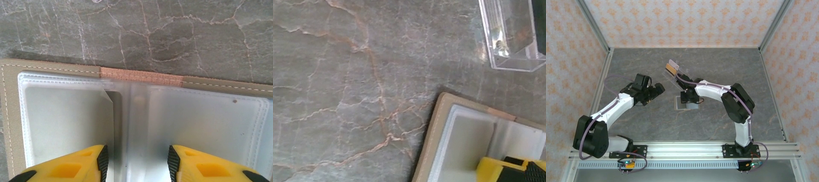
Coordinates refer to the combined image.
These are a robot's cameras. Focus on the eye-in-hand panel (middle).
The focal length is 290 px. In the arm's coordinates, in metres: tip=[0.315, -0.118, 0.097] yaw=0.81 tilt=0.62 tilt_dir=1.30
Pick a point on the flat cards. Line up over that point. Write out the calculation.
Flat cards: pixel (460, 163)
Going straight down, the gripper lands at: (298, 106)
Error right in the picture ≈ 0.123 m
Error up in the picture ≈ -0.067 m
Picture right, in the arm's axes = (cos(yaw), sin(yaw)) = (cos(0.81), sin(0.81)) = (0.689, 0.724)
Picture up, in the arm's axes = (-sin(yaw), cos(yaw)) = (-0.724, 0.689)
Move = error right × picture right + error up × picture up = 0.123 × (0.689, 0.724) + (-0.067) × (-0.724, 0.689) = (0.133, 0.043) m
Target = tip + move = (0.315, -0.118) + (0.133, 0.043) = (0.448, -0.075) m
Length of the move = √(0.133² + 0.043²) = 0.140 m
Lined up already (within 0.02 m)? 0.140 ≥ 0.02, so no
